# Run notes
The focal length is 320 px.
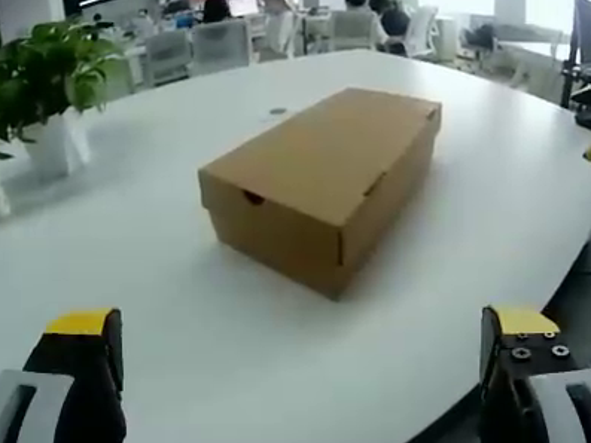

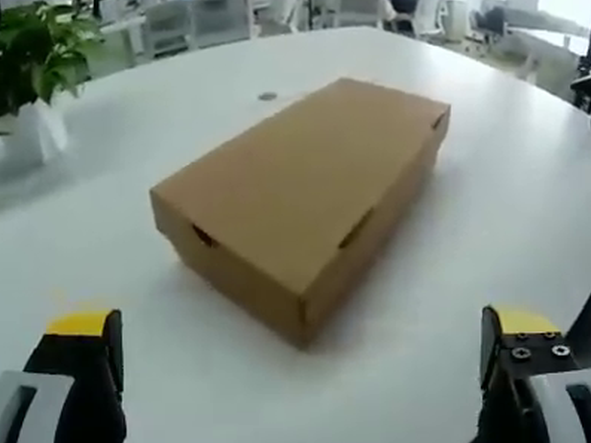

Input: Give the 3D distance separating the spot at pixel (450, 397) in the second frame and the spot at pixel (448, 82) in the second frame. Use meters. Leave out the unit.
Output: 0.663
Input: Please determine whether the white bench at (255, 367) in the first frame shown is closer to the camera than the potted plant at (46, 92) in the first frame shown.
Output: yes
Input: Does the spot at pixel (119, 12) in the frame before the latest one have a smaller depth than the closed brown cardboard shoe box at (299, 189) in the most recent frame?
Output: no
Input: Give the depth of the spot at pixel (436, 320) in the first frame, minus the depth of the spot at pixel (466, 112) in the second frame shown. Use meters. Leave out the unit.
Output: -0.258
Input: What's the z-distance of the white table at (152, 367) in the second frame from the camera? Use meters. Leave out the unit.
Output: 0.218
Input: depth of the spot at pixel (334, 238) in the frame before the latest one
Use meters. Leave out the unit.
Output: 0.223
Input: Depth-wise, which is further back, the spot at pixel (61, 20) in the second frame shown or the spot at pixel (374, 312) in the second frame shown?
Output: spot at pixel (61, 20) in the second frame shown
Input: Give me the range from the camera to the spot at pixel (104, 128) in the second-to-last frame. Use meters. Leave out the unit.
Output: 0.709
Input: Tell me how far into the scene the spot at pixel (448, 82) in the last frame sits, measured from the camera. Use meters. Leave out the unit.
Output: 0.615
